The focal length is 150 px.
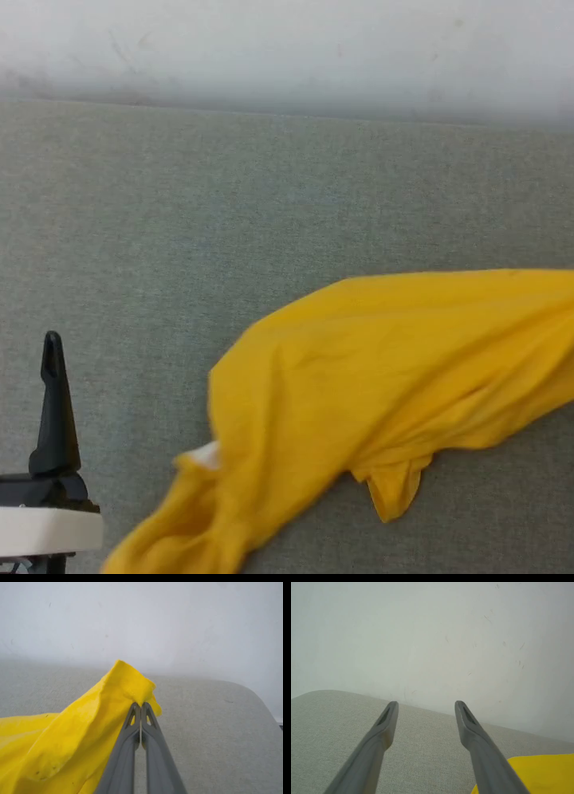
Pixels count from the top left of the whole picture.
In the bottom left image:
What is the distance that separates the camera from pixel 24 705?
0.280 metres

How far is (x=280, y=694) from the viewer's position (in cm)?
53.9

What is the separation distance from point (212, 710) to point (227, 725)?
42 millimetres

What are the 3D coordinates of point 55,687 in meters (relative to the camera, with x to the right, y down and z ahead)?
(-0.194, -0.001, 0.326)

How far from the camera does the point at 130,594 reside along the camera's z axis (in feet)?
1.157

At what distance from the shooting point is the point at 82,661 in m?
0.523

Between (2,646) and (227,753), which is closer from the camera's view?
(227,753)

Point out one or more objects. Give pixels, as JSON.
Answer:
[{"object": "garment", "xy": [76, 723]}]

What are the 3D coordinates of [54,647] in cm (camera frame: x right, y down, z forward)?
(-30.1, -14.0, 49.4)

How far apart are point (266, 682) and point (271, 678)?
0.021m

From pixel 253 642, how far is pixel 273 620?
0.068 meters

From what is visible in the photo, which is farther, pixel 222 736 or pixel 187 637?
pixel 187 637

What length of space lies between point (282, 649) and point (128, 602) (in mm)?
461

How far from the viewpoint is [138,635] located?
1.411 ft

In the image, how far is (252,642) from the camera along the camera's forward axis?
408 millimetres

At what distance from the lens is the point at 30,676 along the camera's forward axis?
0.354 metres

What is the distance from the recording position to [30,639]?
48.0 centimetres

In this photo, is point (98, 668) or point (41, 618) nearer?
point (41, 618)
